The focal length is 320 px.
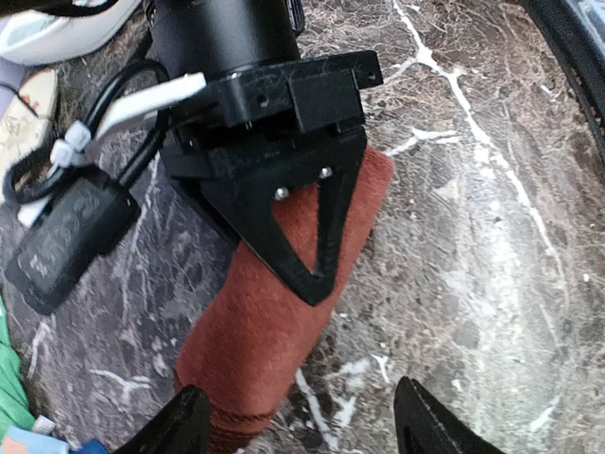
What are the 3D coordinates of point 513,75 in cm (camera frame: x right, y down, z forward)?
(15.7, -11.0, 17.8)

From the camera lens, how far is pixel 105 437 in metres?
0.20

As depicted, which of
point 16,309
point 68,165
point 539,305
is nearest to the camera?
point 68,165

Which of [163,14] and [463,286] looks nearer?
[163,14]

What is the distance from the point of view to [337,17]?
0.745 feet

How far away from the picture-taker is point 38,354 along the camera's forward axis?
24.2cm

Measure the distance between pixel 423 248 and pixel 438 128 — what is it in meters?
0.08

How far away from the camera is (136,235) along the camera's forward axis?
23.1cm

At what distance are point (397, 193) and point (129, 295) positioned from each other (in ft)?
0.67

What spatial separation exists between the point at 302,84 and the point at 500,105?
0.17 metres

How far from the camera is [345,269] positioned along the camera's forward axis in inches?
6.26

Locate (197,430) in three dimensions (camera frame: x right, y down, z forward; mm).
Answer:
(-26, 55, 73)

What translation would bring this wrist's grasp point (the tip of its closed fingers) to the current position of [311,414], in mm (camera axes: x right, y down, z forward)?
(8, 56, 78)

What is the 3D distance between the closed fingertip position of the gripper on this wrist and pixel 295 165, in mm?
80

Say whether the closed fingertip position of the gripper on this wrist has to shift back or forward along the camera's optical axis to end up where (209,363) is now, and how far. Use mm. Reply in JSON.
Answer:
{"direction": "forward", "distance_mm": 38}

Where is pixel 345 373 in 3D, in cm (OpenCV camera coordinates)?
(2.9, 8.3, 17.1)

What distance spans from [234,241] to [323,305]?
0.05 metres

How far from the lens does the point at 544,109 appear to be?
0.549 ft

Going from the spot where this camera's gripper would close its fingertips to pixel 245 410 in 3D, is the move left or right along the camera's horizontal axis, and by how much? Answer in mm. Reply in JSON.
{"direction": "left", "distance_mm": 24}

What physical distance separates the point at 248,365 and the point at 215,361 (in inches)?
0.59

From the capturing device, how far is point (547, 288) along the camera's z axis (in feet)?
0.48

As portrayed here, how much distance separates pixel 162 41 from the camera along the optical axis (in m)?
0.10

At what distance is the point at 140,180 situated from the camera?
9.53 inches

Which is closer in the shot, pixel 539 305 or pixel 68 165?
pixel 68 165

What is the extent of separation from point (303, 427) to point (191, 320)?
10.0cm

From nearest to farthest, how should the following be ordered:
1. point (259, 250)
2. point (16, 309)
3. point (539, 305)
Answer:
point (259, 250), point (539, 305), point (16, 309)

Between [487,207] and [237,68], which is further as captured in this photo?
[487,207]
